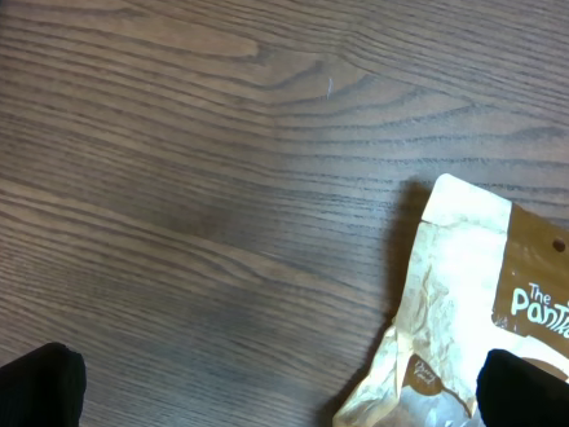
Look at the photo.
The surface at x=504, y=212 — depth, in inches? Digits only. 8
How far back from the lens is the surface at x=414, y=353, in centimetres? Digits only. 23
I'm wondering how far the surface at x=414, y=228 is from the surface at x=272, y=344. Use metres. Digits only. 0.11
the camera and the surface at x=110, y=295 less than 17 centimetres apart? No.
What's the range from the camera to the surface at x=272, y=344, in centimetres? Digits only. 26
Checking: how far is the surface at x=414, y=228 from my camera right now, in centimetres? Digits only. 25
